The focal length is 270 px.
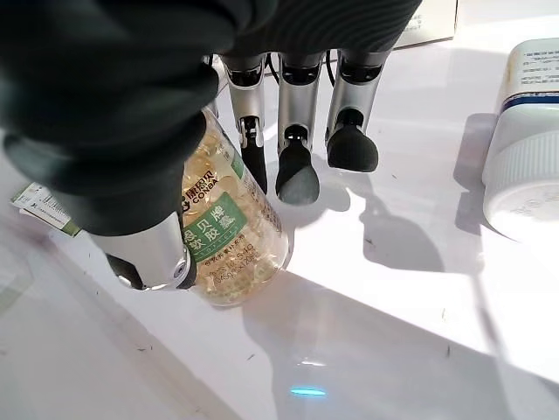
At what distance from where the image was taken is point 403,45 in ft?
0.62

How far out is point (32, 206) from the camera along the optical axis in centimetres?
20.0

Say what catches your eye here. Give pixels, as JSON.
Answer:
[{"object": "white bottle", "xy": [524, 131]}]
